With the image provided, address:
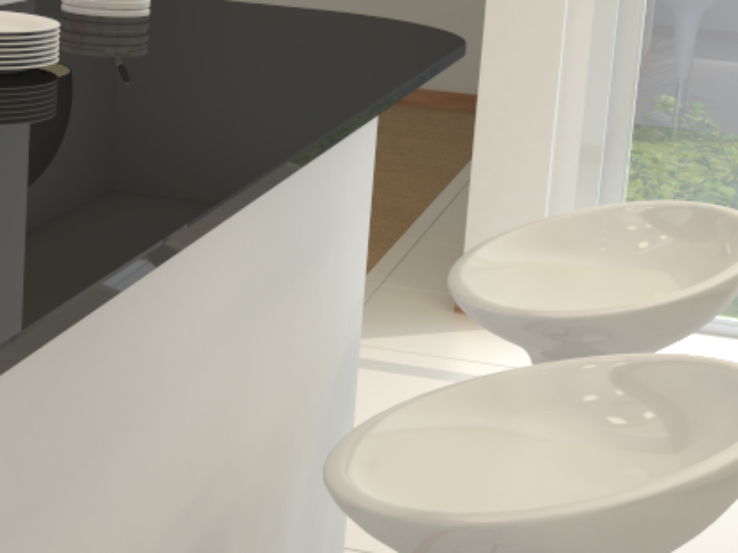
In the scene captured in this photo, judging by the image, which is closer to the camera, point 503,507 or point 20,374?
point 20,374

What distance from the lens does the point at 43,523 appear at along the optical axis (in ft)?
4.25

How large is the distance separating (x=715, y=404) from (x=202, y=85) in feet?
2.25

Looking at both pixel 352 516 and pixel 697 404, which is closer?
pixel 352 516

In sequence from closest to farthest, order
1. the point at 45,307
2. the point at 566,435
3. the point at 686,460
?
the point at 45,307, the point at 686,460, the point at 566,435

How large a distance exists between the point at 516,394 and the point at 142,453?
0.47m

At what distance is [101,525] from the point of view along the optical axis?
1.43 m

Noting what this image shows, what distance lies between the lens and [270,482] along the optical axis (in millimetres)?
2027

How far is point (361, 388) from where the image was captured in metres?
4.52

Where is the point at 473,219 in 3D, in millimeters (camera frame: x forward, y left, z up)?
(5239, -342, 188)

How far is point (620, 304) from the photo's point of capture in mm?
2277

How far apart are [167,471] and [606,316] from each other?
713mm

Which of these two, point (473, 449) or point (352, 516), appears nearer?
point (352, 516)

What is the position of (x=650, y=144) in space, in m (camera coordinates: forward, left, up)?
(5.21, -0.92, 0.43)

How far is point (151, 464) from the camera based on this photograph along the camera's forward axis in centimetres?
155

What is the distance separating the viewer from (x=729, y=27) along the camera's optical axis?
5058 mm

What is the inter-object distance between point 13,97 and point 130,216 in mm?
524

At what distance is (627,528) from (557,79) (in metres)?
3.78

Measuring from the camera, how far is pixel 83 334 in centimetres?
132

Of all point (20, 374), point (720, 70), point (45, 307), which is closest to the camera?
point (45, 307)

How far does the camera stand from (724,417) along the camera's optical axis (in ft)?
5.35

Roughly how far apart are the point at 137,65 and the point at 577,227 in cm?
82

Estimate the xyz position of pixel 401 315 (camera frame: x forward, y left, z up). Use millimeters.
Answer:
(5243, -105, -123)
